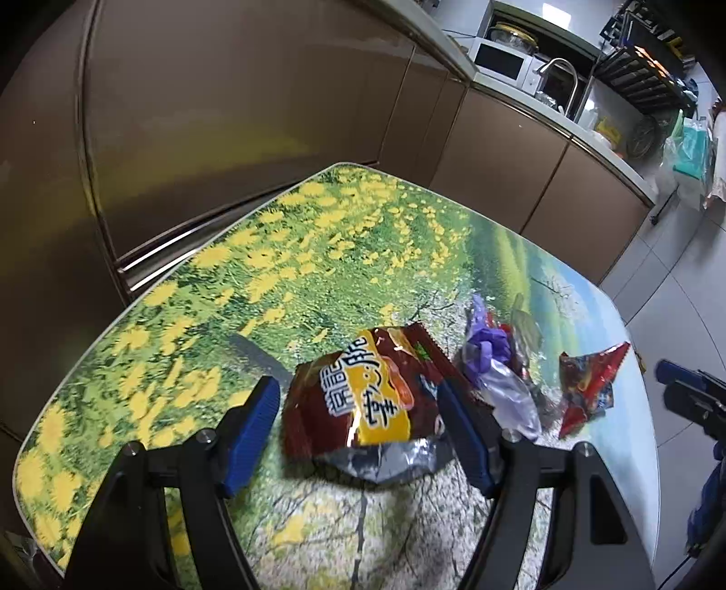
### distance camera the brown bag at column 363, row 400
4.3 in

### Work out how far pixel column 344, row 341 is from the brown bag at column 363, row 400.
3.0 in

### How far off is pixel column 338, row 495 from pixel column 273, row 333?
4.2 in

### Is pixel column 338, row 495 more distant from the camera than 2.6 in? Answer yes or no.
Yes

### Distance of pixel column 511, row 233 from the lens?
15.8 in

